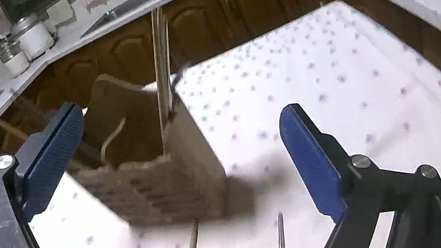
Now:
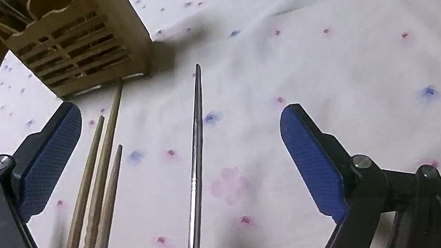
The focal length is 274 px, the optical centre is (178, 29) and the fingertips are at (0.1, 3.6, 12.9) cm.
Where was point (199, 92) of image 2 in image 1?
[282, 242]
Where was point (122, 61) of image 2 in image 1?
[201, 205]
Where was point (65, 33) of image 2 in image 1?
[143, 182]
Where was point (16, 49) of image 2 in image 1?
[84, 182]
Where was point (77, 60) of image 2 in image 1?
[153, 201]
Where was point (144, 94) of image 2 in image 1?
[223, 238]
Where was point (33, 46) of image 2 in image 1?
[105, 185]
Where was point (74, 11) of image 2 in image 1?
[158, 167]
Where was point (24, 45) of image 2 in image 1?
[94, 182]
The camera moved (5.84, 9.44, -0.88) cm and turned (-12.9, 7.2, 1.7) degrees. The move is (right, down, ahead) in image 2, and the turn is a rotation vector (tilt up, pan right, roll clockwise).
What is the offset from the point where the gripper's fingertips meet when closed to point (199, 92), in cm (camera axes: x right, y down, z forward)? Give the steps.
Same point in image 1: (282, 242)
Lens distortion: too large to triangulate
Depth by eye ≈ 24.6 cm
Right of the camera = (x − centre x) × depth / focal length = (199 − 178) × 24.6 / 274 = 1.9 cm
Down from the camera = (y − centre y) × depth / focal length = (92 − 29) × 24.6 / 274 = 5.7 cm
Offset = (right, down, depth) − fingertips = (1.9, 5.7, 24.6) − (0.1, 3.6, 12.9) = (1.8, 2.1, 11.7) cm
Between the fingers? no
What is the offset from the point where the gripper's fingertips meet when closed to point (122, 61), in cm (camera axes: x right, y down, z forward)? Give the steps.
Same point in image 1: (201, 205)
Lens distortion: too large to triangulate
Depth by eye ≈ 29.7 cm
Right of the camera = (x − centre x) × depth / focal length = (122 − 178) × 29.7 / 274 = -6.1 cm
Down from the camera = (y − centre y) × depth / focal length = (61 − 29) × 29.7 / 274 = 3.5 cm
Offset = (right, down, depth) − fingertips = (-6.1, 3.5, 29.7) − (0.1, 3.6, 12.9) = (-6.2, -0.1, 16.8) cm
Between the fingers? no
